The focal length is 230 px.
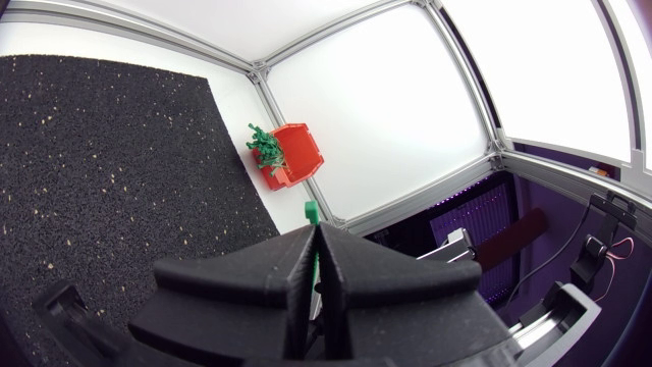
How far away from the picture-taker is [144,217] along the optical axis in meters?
0.221

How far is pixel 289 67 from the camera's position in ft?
2.735

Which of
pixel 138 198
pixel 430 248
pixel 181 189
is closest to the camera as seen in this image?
pixel 138 198

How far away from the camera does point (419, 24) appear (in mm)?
711

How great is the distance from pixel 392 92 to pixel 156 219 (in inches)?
31.75

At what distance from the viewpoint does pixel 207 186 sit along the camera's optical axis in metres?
0.365

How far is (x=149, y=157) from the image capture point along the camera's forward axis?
26.4 centimetres

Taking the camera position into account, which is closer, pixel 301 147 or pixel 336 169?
pixel 301 147

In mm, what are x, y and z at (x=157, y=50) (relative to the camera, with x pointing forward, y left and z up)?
(357, 335, 244)

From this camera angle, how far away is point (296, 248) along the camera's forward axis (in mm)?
70

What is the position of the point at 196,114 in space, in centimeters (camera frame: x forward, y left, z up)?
(41.0, 24.1, 10.3)

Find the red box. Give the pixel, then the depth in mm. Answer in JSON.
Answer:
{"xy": [295, 153], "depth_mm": 758}

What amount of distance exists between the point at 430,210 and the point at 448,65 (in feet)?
7.190

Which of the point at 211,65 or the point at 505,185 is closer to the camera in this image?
the point at 211,65

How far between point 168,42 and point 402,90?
2.488 feet

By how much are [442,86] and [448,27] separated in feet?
0.817

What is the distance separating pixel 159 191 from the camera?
0.859ft

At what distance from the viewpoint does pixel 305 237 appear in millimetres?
85
